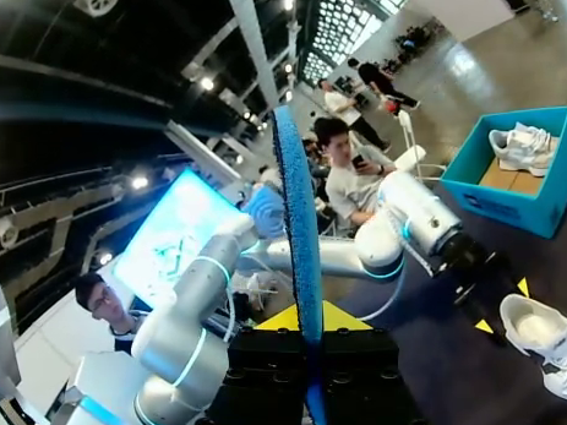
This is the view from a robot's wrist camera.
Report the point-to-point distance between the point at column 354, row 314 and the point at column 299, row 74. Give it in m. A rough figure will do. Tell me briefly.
About 8.2 m apart.

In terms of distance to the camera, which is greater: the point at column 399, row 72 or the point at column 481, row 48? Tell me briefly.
That's the point at column 399, row 72.

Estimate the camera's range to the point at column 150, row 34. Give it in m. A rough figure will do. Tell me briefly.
About 3.8 m.

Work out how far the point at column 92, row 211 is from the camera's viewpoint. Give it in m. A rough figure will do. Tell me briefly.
5.9 m, roughly.

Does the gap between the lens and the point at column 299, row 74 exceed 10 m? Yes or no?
No.

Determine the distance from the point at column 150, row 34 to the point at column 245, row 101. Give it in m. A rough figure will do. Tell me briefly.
Estimated: 4.3 m.

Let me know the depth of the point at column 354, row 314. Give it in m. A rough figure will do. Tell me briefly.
Approximately 0.9 m.

